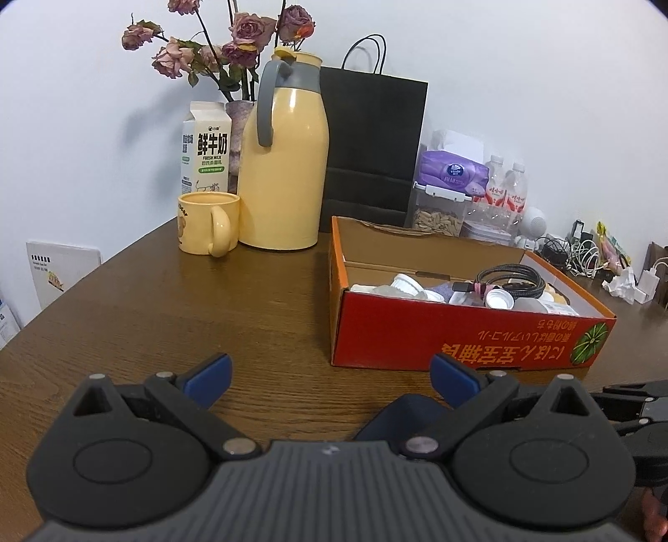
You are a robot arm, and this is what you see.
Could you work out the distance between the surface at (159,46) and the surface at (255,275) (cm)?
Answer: Approx. 68.2 centimeters
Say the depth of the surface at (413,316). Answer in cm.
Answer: Approx. 22.7 centimeters
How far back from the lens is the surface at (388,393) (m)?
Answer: Approx. 0.230 meters
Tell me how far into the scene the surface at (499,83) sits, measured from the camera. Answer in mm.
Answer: Approx. 563 millimeters
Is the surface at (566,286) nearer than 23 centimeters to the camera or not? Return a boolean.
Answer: False
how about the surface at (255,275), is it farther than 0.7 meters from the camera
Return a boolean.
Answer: False
